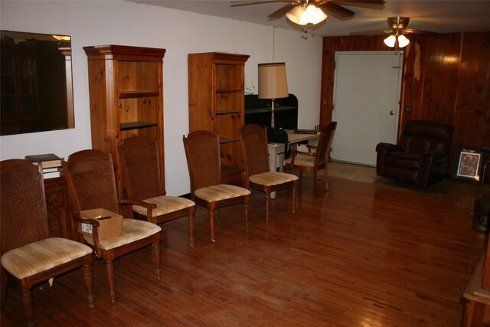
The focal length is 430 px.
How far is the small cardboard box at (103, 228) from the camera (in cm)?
305.9
